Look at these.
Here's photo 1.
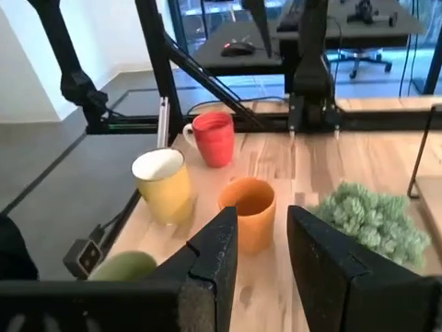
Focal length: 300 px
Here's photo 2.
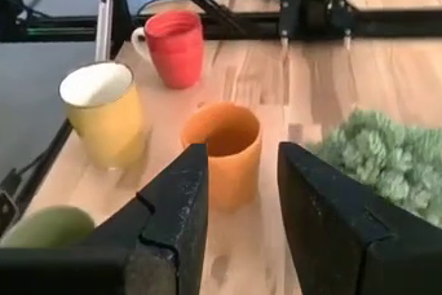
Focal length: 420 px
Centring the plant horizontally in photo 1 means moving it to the left.
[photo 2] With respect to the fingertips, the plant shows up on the right side of the frame.
